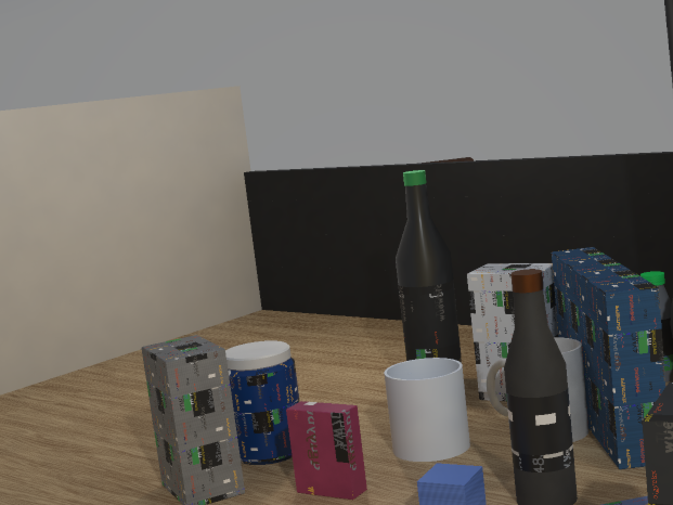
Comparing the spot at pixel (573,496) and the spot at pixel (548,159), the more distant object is the spot at pixel (548,159).
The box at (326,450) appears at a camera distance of 3.7 feet.
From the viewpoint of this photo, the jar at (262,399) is 4.0 feet away.
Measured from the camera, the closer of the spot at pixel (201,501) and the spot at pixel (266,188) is the spot at pixel (201,501).
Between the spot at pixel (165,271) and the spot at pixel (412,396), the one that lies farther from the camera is the spot at pixel (165,271).
